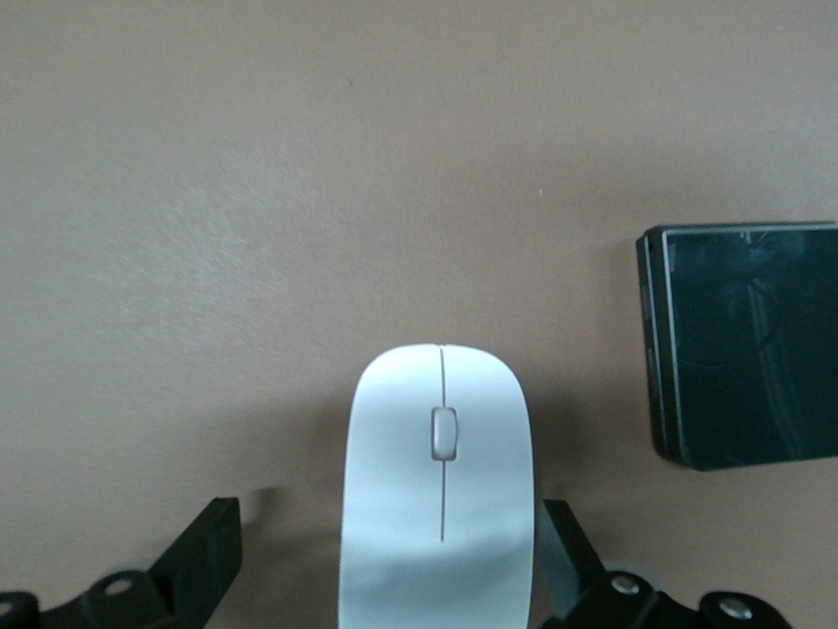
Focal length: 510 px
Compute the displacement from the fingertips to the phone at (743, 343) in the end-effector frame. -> Head 12 centimeters right, 5 centimeters up and 1 centimeter forward.
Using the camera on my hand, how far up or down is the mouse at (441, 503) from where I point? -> 1 centimeter up in the wrist view.
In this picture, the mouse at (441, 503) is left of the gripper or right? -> From what I can see, right.
